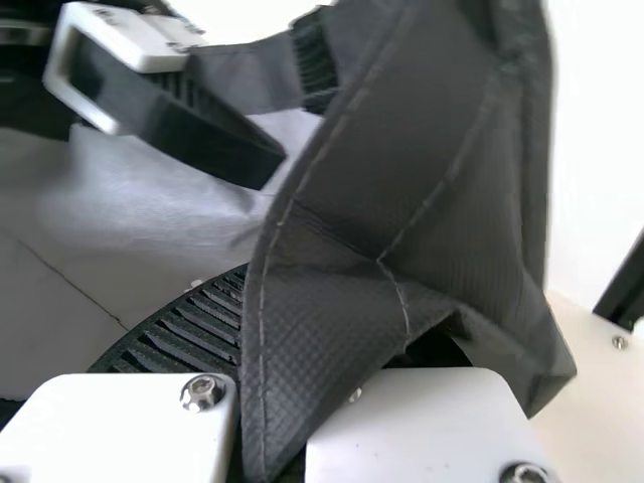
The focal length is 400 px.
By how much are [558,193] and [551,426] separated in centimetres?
22.7

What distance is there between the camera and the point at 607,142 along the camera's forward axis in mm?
327

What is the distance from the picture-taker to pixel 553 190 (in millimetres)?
392

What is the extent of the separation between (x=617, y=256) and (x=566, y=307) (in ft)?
0.316

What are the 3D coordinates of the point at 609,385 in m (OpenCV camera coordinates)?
(0.289, 0.146, 0.394)

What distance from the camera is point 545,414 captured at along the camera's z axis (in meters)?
0.385

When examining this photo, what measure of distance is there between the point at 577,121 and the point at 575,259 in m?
0.160

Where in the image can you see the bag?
[403,171]

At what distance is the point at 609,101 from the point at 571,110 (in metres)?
0.029

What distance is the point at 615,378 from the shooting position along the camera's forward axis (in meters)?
0.398

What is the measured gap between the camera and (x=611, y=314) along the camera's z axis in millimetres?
430

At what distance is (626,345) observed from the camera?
418 millimetres

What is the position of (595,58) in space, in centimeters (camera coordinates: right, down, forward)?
(20.7, -13.8, 29.7)

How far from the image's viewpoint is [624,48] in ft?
0.919

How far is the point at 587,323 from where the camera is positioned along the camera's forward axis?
0.441 meters
